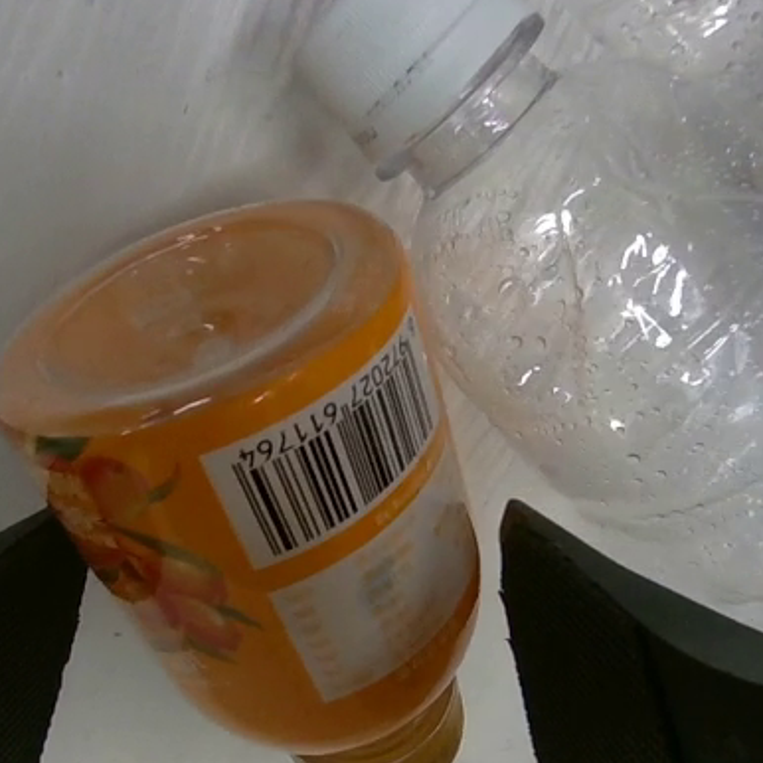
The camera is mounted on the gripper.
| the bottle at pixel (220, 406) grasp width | 54 millimetres |
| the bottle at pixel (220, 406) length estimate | 114 millimetres |
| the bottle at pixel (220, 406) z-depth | 93 millimetres |
